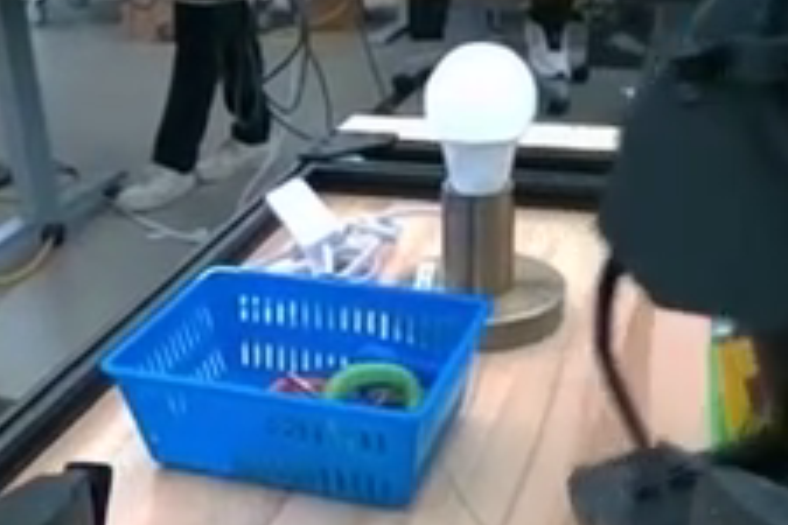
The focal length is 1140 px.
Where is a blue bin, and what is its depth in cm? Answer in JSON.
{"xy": [257, 323], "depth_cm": 58.7}
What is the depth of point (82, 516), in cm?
10.5
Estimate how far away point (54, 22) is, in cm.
505.3
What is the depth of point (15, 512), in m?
0.10
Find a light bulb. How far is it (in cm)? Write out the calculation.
Location: (481, 92)
Edges: (481, 43), (481, 194)
Span in the image = 194 − 43 = 151 px
Actual span ≈ 7.7 cm
Distance from the camera = focal length × actual span / span in the image = 1140 × 7.7 / 151 = 58.1 cm
